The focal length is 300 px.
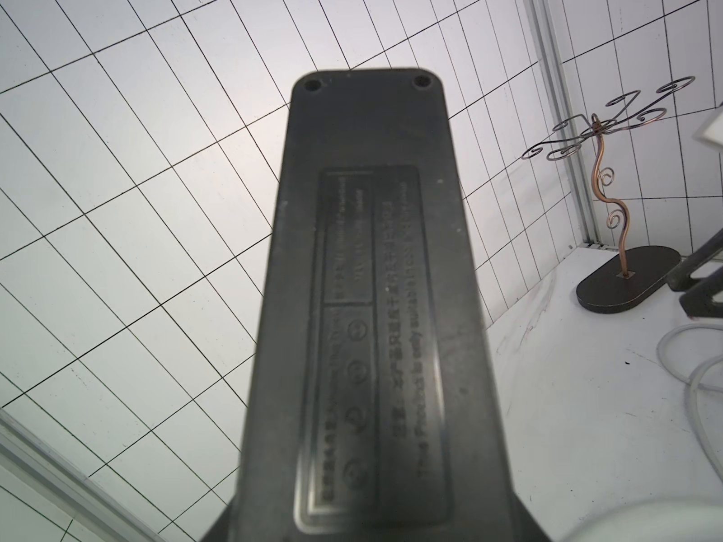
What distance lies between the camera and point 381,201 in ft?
0.268

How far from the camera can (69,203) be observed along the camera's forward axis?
0.444 meters

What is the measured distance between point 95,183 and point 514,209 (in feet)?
2.698

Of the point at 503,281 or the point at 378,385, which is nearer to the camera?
the point at 378,385

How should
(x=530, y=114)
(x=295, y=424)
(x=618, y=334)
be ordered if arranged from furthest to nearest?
(x=530, y=114)
(x=618, y=334)
(x=295, y=424)

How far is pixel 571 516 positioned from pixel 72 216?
777 mm

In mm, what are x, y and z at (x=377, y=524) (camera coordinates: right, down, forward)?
(3, 42, 54)

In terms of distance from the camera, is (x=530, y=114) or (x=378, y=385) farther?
(x=530, y=114)

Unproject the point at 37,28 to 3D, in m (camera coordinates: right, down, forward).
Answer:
(-0.419, -0.294, 0.405)

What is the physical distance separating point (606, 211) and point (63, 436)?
1207 mm

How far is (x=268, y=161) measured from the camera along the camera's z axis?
53.2cm

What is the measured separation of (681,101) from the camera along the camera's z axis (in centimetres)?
55.0

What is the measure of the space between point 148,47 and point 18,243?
1.034 feet

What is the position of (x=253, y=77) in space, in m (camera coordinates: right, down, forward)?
(-0.175, -0.298, 0.503)

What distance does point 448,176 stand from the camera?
8.4 cm

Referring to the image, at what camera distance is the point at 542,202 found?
775 millimetres

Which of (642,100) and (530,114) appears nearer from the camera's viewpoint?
(642,100)

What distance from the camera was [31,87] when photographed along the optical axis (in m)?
0.411

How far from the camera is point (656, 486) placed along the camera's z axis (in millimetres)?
361

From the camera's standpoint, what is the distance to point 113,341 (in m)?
0.491

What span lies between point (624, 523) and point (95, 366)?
75.5cm

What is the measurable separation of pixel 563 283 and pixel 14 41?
101.8 cm

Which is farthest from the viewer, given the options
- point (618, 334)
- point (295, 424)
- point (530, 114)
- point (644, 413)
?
point (530, 114)
